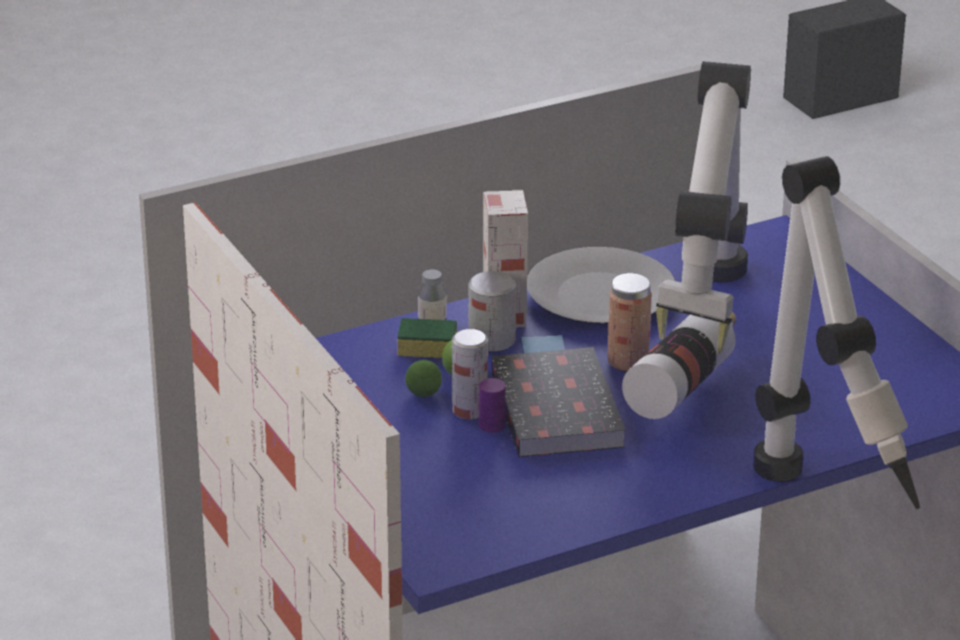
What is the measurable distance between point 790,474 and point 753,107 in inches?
121.12

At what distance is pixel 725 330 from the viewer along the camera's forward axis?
3.994 metres

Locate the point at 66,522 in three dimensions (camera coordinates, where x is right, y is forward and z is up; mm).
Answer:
(-821, 5261, -402)

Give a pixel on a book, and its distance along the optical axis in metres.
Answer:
(558, 402), 3.999 metres

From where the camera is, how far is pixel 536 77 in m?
6.983

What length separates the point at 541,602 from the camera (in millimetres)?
5041

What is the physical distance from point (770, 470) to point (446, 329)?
601 mm

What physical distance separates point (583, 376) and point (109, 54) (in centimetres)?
334.2

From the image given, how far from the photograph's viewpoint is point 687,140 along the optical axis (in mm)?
4787

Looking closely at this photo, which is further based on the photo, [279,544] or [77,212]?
[77,212]

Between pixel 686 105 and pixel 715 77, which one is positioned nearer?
pixel 715 77

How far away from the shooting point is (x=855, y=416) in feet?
11.651

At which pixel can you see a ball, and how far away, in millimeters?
[423, 378], 4033 millimeters

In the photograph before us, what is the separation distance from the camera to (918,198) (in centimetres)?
641.8

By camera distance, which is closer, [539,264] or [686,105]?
[539,264]

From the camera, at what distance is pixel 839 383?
4.106 m

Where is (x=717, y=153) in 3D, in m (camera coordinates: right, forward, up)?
(0.358, 3.996, 0.251)

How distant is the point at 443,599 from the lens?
3659mm

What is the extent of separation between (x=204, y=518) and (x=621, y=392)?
0.727m
